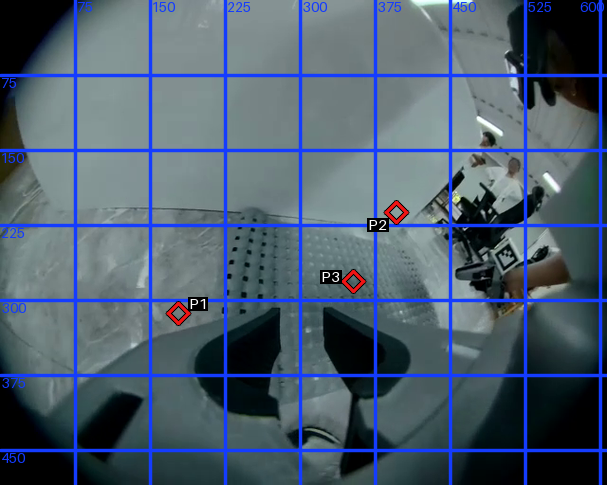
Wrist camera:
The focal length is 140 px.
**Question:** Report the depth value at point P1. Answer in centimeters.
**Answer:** Approximately 16.6 centimeters

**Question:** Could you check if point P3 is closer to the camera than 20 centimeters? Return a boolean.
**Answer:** False

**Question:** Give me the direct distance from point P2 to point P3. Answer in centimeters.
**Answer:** Approximately 39.3 centimeters

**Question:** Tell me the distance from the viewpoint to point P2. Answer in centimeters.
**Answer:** Approximately 51.9 centimeters

